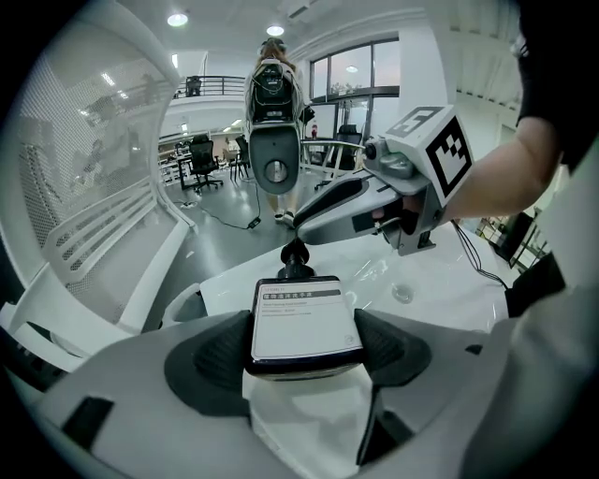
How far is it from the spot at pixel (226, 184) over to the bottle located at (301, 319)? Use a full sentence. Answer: The spot at pixel (226, 184) and the bottle located at (301, 319) sit about 11.1 ft from each other.
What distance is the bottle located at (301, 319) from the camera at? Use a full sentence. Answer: The bottle located at (301, 319) has a depth from the camera of 0.3 ft.
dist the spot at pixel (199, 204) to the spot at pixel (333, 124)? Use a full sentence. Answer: A straight line from the spot at pixel (199, 204) to the spot at pixel (333, 124) would be 7.0 ft long.
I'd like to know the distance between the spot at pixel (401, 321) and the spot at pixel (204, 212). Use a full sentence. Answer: The spot at pixel (401, 321) and the spot at pixel (204, 212) are 6.8 ft apart.
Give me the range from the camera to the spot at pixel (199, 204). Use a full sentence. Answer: The distance from the camera to the spot at pixel (199, 204) is 6.1 ft.
